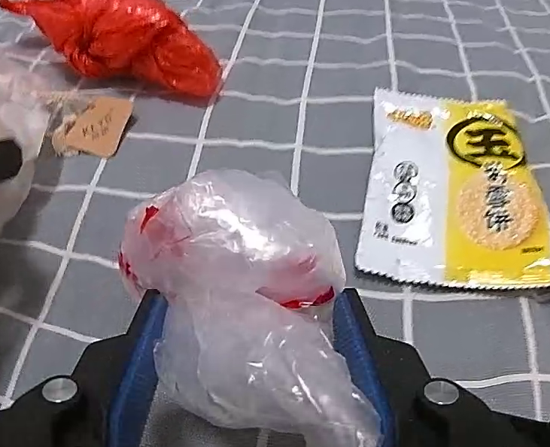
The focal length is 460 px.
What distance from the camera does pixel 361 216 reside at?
0.651 feet

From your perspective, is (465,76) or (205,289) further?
(465,76)

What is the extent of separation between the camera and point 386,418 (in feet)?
0.24

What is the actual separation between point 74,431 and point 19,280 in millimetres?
144

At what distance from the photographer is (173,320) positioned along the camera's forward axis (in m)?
0.10

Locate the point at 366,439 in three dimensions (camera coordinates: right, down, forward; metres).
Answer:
(0.016, 0.038, 0.074)

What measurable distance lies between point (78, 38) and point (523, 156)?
253mm

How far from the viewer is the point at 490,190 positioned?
0.622 ft

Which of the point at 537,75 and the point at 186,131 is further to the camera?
the point at 537,75

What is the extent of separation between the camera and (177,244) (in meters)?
0.10

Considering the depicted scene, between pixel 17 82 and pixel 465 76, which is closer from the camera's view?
pixel 17 82

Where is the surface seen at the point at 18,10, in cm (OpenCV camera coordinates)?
(-19.6, -16.0, 28.7)

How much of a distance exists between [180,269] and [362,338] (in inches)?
1.69

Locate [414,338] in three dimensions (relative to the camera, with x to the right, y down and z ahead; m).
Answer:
(0.052, 0.043, 0.164)

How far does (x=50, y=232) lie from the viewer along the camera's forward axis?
20.3cm

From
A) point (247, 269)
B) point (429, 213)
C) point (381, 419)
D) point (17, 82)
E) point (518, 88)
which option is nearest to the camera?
point (381, 419)

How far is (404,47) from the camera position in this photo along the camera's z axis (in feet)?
0.91

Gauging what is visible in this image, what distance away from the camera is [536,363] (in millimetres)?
151

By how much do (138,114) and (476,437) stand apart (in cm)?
23.2

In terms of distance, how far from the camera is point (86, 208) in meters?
0.21

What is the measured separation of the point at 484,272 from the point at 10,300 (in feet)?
0.66

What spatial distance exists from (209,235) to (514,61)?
0.862ft

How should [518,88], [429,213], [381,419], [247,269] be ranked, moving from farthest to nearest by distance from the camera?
1. [518,88]
2. [429,213]
3. [247,269]
4. [381,419]
